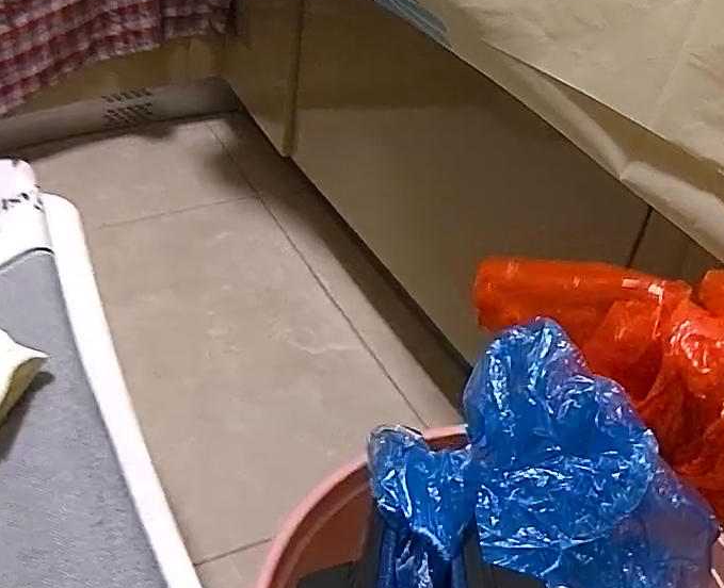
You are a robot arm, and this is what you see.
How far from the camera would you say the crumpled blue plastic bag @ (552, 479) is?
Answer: 12.3 cm
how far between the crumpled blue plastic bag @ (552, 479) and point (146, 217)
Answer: 94.7 cm
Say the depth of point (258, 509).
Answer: 60.1 cm
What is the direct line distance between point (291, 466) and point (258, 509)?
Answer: 6.2 cm
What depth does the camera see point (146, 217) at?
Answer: 97.9 cm
